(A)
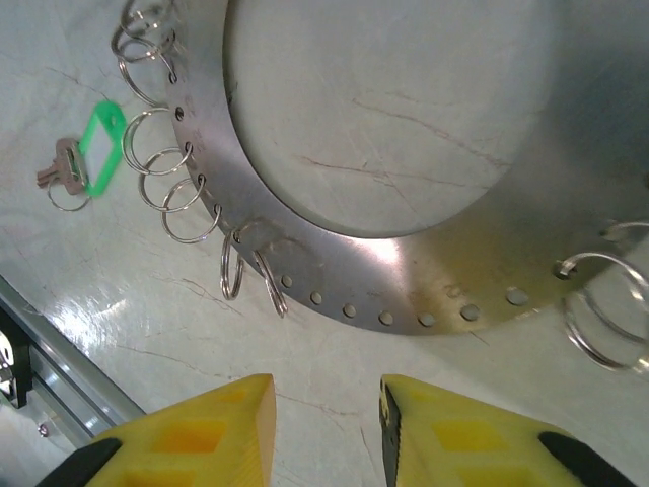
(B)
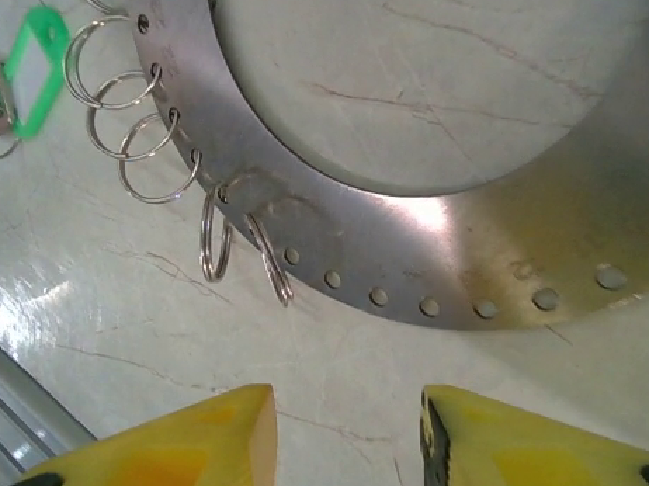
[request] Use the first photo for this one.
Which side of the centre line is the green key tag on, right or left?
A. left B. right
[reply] A
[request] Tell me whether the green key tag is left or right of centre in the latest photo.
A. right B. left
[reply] B
